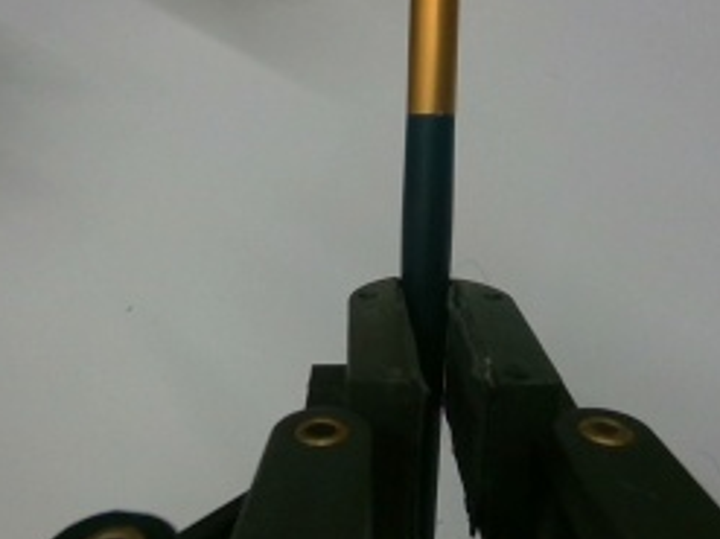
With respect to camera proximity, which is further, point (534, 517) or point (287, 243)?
point (287, 243)

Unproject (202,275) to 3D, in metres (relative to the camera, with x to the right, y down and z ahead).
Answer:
(-0.055, 0.002, 0.223)

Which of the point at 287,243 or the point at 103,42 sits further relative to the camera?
the point at 103,42

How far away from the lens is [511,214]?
21.8cm

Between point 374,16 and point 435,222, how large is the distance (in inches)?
9.17

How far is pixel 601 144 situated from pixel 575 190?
0.95 inches

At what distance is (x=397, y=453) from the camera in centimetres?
7.0

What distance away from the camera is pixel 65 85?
0.960ft

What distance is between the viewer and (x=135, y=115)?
0.274 metres

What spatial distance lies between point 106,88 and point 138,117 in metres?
0.028

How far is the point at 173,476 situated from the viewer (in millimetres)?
184

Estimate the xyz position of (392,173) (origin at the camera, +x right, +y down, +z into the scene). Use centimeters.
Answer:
(1.2, -3.5, 23.6)

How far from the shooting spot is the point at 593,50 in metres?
0.257

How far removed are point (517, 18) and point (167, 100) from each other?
154 millimetres

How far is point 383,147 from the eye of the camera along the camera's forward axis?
244 mm

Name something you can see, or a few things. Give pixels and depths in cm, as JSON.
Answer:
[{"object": "pen", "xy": [429, 208], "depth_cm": 8.2}]

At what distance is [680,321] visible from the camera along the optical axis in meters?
0.188
